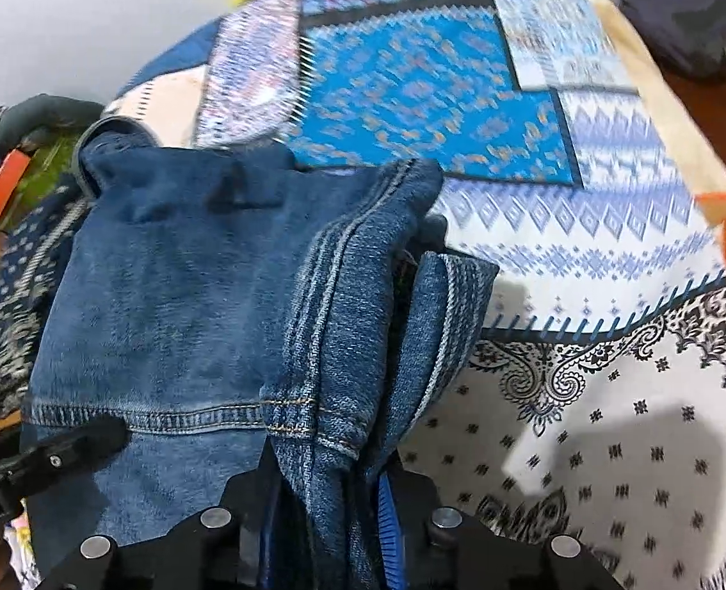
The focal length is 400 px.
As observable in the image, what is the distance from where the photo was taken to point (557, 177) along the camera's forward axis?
0.818 feet

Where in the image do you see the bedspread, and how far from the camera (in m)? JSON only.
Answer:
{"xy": [591, 280], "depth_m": 0.202}

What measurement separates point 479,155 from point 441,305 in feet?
0.696

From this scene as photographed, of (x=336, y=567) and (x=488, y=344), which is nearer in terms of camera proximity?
(x=336, y=567)

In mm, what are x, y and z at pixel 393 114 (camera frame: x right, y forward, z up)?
(30, 330, 163)

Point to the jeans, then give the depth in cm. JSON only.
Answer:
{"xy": [182, 307], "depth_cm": 12.5}

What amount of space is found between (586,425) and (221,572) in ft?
0.543

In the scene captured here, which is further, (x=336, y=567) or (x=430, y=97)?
(x=430, y=97)

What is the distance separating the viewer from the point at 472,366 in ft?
0.674

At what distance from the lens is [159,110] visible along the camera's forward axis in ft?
1.552

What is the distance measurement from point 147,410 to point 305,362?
0.227ft

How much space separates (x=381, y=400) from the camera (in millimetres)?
99

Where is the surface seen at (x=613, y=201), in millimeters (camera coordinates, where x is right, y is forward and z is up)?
(170, 225, 68)

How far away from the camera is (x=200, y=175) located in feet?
0.482

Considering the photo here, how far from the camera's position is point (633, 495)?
115mm

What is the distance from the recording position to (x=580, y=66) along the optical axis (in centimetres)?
28.5

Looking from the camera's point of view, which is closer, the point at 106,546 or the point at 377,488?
the point at 106,546

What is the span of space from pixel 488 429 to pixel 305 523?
0.130 meters

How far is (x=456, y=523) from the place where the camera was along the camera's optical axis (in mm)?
69
